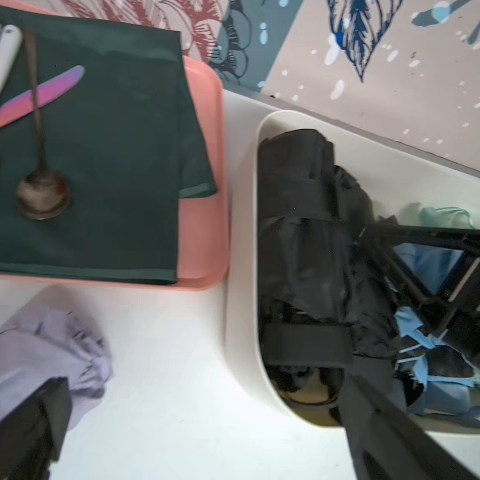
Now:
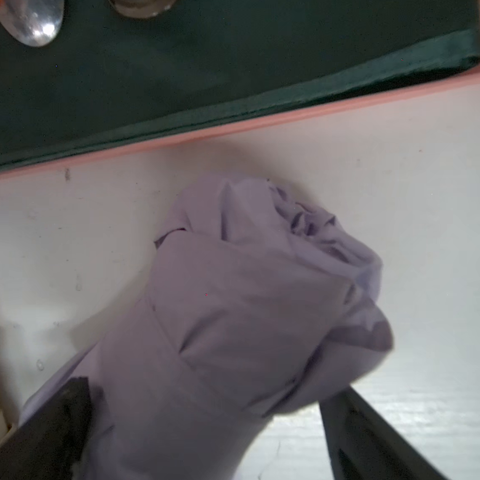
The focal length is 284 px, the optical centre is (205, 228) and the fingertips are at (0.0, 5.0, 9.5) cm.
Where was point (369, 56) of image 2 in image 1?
[135, 267]
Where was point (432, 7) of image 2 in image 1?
[162, 256]
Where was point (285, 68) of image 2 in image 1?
[97, 260]
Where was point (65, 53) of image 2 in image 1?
out of view
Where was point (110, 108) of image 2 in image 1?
out of view
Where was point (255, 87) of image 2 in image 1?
[80, 264]
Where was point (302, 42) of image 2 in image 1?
[108, 251]
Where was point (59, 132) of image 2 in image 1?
out of view
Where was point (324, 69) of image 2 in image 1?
[115, 266]
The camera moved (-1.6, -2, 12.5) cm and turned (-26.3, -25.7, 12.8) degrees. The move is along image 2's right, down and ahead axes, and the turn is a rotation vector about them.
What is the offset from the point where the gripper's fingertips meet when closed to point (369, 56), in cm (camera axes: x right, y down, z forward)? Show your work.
Same point in image 1: (135, 267)
Lens distortion: small
Corrected for the turn = (135, 267) rotated by (26.3, 25.7, -12.8) degrees = (261, 132)
Parallax in x = 261 - 369 = -108 px
Pixels from centre = 261 - 205 = 56 px
Depth = (focal length * move right - pixels from centre * move ahead) / parallax = (284 * (-1.6) - 56 * 12.5) / (-108) = (-454.4 - 700) / (-108) = -1154.4 / (-108) = 10.7 cm
Right of the camera ≈ 6.2 cm
Down from the camera ≈ -6.1 cm
From the fingertips = (right, down, depth) - fingertips = (6.2, -6.1, 10.7) - (0.0, 5.0, 9.5) = (6.2, -11.1, 1.2) cm
Between the fingers? no
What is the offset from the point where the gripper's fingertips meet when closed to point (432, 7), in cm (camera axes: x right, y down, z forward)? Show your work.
Same point in image 1: (162, 256)
Lens distortion: small
Corrected for the turn = (162, 256) rotated by (26.3, 25.7, -12.8) degrees = (287, 112)
Parallax in x = 287 - 432 = -145 px
Pixels from centre = 287 - 205 = 82 px
Depth = (focal length * move right - pixels from centre * move ahead) / parallax = (284 * (-1.6) - 82 * 12.5) / (-145) = (-454.4 - 1025) / (-145) = -1479.4 / (-145) = 10.2 cm
Right of the camera ≈ 8.2 cm
Down from the camera ≈ -7.5 cm
From the fingertips = (right, down, depth) - fingertips = (8.2, -7.5, 10.2) - (0.0, 5.0, 9.5) = (8.2, -12.5, 0.7) cm
Between the fingers? no
